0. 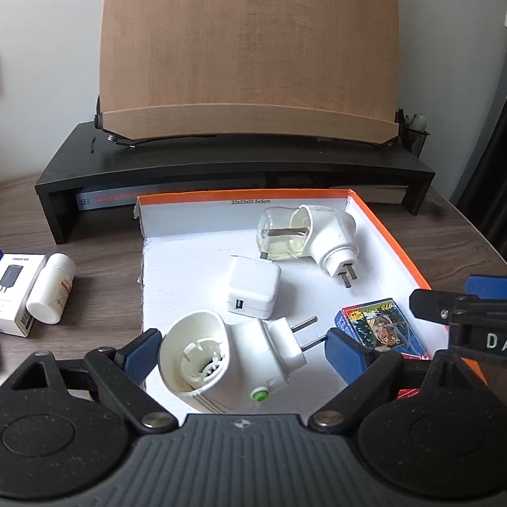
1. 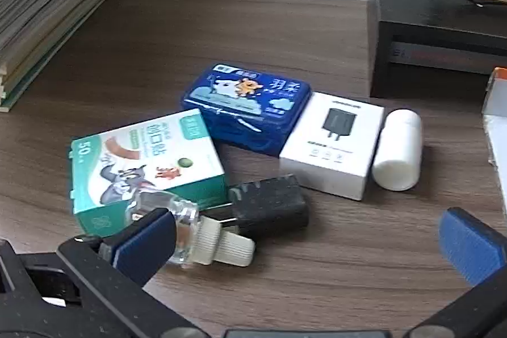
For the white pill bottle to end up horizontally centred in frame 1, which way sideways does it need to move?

left

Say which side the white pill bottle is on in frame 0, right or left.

left

